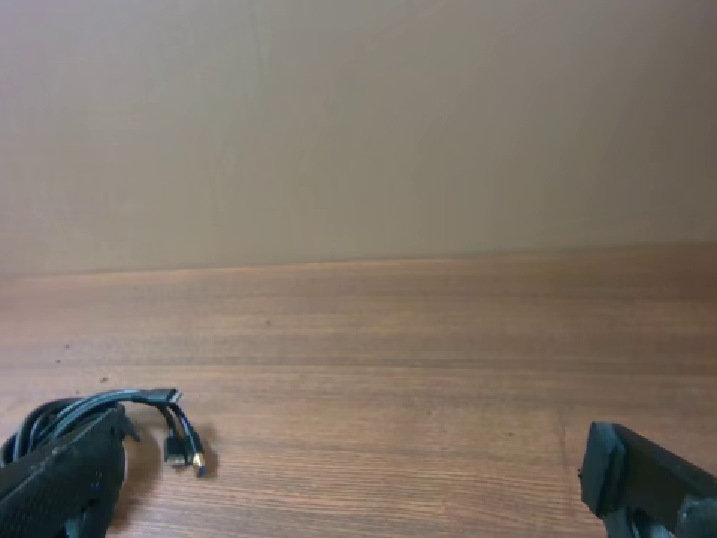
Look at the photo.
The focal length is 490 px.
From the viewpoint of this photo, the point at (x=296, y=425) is thirty-eight centimetres away.
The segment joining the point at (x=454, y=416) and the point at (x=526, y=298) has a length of nineteen centimetres.
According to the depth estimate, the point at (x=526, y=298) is fifty-one centimetres from the camera.
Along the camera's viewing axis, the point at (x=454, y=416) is thirty-six centimetres out.
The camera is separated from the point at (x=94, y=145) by sixty-five centimetres.
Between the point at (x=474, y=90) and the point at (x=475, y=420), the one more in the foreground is the point at (x=475, y=420).
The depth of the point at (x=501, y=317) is forty-eight centimetres.
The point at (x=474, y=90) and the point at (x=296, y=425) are forty centimetres apart.
